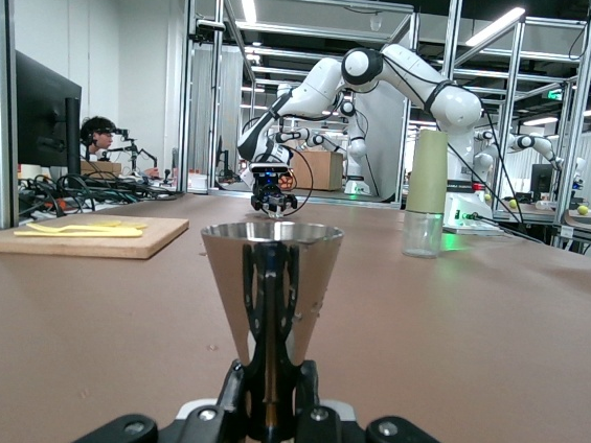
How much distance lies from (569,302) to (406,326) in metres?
0.270

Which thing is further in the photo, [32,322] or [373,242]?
[373,242]

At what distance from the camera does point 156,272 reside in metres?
0.513

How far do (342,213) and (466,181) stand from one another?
0.478 m

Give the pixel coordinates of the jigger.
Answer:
[271,290]

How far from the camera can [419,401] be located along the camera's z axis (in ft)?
0.821

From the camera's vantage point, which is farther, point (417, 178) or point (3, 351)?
point (417, 178)

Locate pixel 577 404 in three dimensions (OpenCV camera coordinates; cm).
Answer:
(18.5, 12.0, 25.9)

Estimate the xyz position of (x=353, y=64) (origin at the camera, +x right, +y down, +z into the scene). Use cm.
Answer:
(17.0, -46.4, 120.3)

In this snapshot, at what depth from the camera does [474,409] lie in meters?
0.246

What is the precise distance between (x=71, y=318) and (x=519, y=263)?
739 mm

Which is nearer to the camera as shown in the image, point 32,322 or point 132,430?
point 132,430

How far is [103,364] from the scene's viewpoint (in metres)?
0.269

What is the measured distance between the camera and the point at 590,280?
64.8 centimetres

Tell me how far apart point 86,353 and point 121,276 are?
208 millimetres

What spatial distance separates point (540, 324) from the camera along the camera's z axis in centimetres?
41.3

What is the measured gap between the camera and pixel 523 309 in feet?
1.509

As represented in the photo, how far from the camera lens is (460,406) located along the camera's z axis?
0.813 feet
